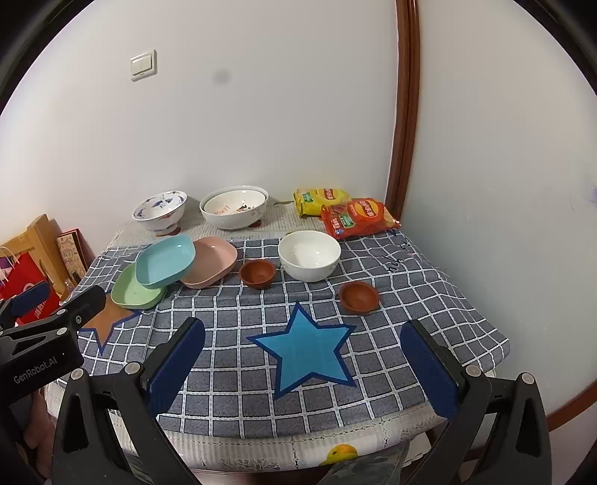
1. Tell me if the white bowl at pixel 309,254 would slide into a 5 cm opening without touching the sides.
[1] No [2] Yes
1
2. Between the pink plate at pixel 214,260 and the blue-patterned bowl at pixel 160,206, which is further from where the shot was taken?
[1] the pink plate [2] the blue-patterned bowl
2
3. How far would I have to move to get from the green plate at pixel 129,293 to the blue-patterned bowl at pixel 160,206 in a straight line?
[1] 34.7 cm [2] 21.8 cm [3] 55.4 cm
1
